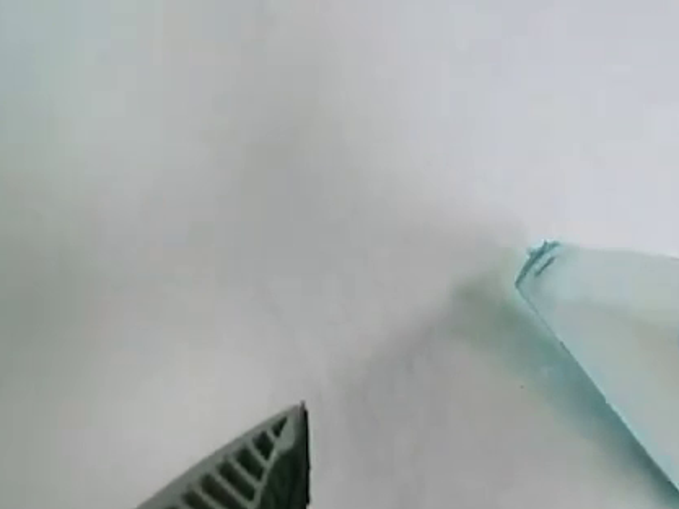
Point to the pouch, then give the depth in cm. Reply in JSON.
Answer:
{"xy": [624, 356], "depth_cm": 30.9}

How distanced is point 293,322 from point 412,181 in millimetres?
89

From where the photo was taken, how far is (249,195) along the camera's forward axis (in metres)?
0.341

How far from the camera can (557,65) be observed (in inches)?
14.80

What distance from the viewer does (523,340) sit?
1.024 feet

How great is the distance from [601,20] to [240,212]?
8.51 inches

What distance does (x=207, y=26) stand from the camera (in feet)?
1.255

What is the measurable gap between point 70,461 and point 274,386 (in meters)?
0.084

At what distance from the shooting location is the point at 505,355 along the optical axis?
30.9 centimetres

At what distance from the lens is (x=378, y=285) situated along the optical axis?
0.322 meters

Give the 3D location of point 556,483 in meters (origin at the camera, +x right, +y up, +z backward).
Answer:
(0.085, -0.090, -0.287)

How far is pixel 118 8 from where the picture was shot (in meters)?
0.386

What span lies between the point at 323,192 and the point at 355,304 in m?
0.058

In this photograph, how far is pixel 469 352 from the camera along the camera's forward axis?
30.9 centimetres

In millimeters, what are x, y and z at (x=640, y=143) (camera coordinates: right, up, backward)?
(145, 53, -356)
